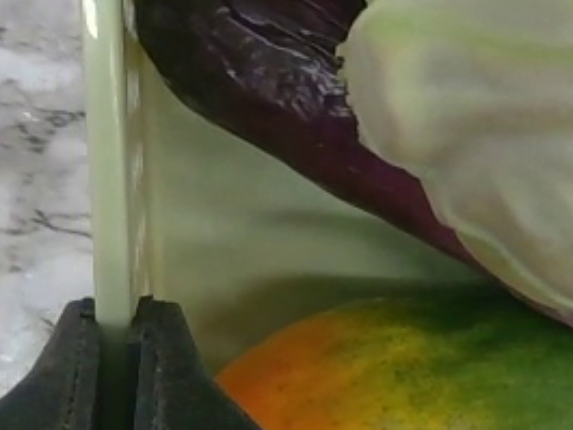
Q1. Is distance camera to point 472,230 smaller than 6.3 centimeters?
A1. No.

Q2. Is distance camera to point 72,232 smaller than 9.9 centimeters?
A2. No.

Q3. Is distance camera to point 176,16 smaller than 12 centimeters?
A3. No.

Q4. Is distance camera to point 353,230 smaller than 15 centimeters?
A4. No.

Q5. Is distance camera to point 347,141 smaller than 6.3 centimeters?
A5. No.

